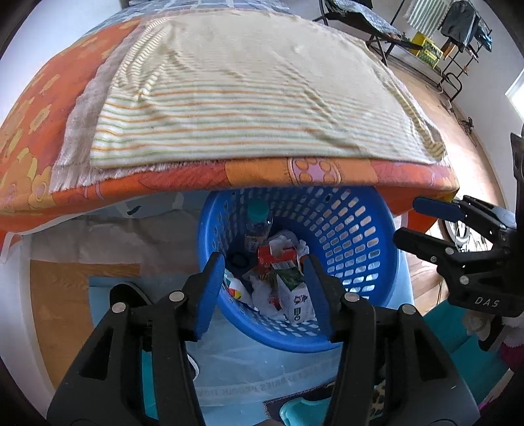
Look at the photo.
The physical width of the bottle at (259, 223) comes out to 4cm.
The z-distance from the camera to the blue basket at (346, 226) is 33cm.
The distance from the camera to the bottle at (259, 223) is 31cm.
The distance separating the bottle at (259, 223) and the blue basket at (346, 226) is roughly 15cm.
